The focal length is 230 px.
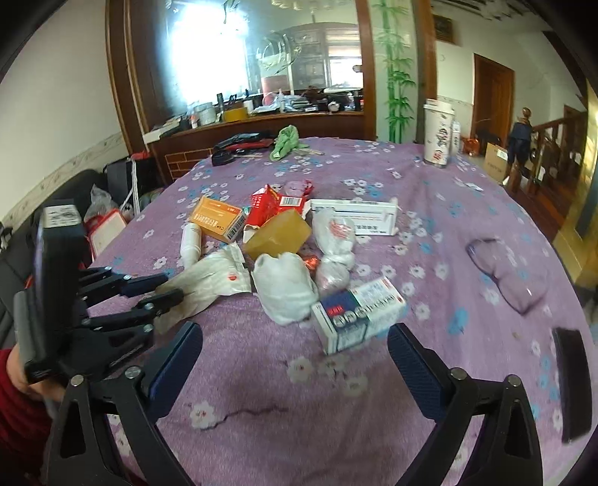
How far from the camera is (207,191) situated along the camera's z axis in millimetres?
478

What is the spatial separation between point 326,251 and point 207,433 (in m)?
0.212

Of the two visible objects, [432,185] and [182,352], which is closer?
[182,352]

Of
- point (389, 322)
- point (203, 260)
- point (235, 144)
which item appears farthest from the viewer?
point (235, 144)

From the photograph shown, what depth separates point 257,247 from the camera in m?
0.232

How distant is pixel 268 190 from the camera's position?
0.313 m

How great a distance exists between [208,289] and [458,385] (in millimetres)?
225

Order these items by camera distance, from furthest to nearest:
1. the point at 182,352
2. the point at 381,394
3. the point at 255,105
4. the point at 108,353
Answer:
the point at 255,105 → the point at 381,394 → the point at 108,353 → the point at 182,352

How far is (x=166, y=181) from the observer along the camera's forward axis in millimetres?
1232

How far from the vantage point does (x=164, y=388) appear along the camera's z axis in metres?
0.063

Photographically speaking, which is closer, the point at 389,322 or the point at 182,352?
the point at 182,352

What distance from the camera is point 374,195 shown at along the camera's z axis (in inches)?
15.57

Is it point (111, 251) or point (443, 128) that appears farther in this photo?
point (443, 128)

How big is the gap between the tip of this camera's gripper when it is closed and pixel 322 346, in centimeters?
8.2

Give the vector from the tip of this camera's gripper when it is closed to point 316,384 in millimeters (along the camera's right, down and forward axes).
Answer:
(16, 67, 38)

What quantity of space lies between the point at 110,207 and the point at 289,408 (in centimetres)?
130.1

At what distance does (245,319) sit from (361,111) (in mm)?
887

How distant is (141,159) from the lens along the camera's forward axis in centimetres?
101.3

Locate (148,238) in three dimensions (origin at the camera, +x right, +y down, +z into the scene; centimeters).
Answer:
(-27.1, -3.6, 36.1)

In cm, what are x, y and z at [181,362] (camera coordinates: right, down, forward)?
(-4.7, 4.4, 8.1)

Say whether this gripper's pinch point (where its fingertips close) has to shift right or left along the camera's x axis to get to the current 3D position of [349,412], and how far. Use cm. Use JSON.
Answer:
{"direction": "right", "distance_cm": 4.1}

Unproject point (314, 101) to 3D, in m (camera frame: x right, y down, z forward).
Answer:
(0.081, -0.639, 0.777)

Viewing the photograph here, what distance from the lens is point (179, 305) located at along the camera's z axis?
216mm

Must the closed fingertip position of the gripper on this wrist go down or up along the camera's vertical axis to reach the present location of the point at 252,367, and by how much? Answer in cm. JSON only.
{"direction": "down", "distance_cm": 6.1}

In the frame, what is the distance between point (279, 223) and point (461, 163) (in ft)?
2.052

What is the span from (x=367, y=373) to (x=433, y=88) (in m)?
0.962

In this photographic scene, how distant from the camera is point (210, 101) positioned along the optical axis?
3.135 ft
